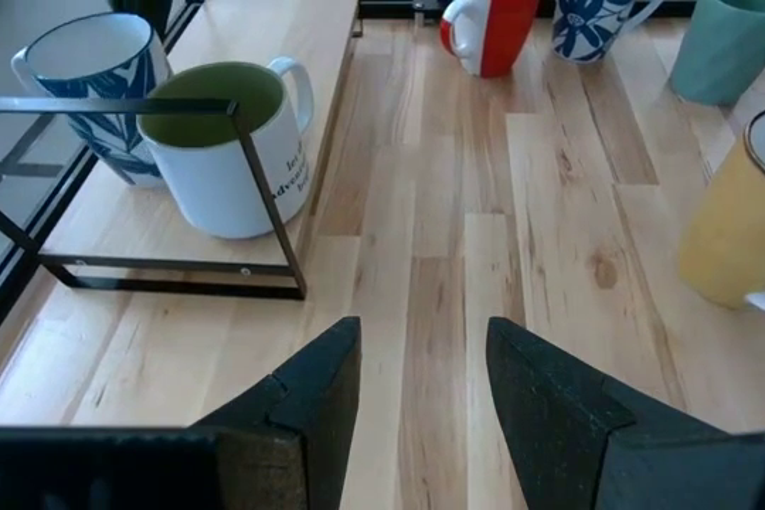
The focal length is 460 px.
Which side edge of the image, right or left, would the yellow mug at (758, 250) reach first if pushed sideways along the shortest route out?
right
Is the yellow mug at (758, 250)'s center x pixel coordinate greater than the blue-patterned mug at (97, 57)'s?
yes
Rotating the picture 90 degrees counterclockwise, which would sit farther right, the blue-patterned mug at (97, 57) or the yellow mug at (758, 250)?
the yellow mug
